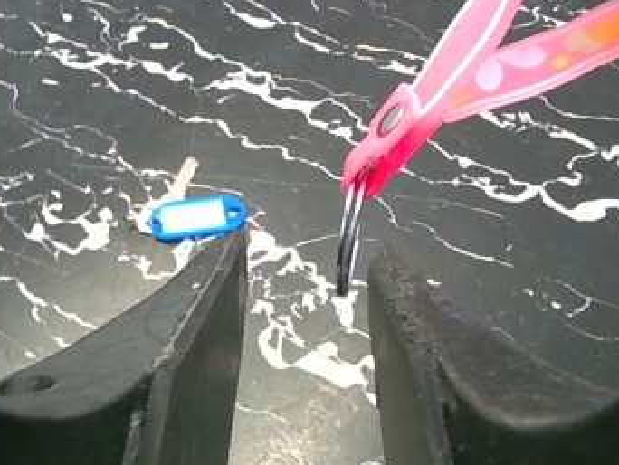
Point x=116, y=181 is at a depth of 37.5 cm.
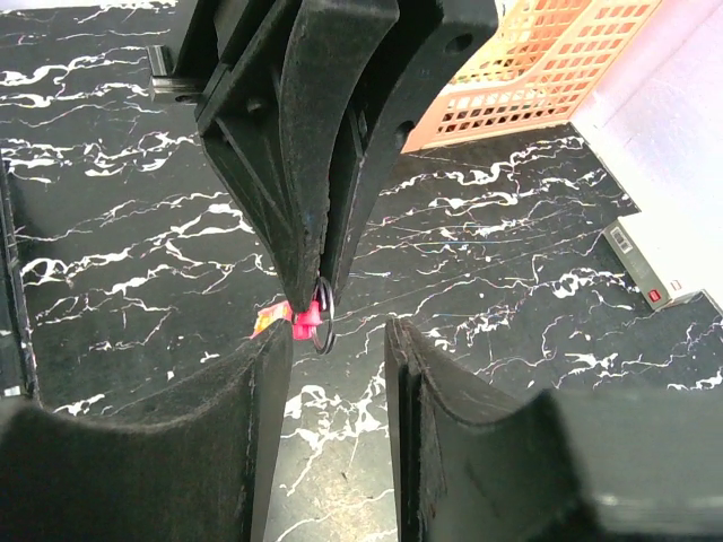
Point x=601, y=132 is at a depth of 63.9 cm.
